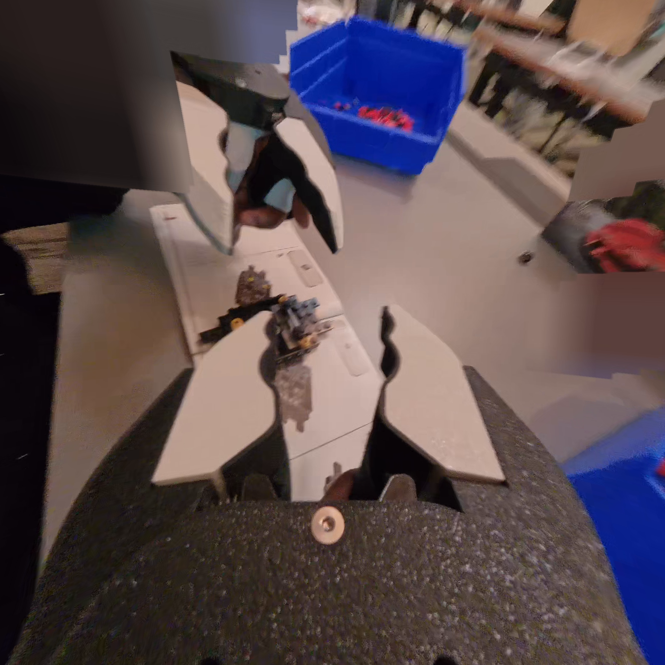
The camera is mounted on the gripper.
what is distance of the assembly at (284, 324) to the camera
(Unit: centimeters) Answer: 22.5 cm.
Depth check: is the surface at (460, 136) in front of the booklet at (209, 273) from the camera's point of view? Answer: No.
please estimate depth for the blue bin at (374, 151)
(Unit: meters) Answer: 0.389 m.
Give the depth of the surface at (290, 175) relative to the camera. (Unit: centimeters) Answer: 17.5 cm.
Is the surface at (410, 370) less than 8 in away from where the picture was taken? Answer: Yes.
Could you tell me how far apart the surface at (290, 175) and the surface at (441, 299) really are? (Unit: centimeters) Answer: 19.1 cm.
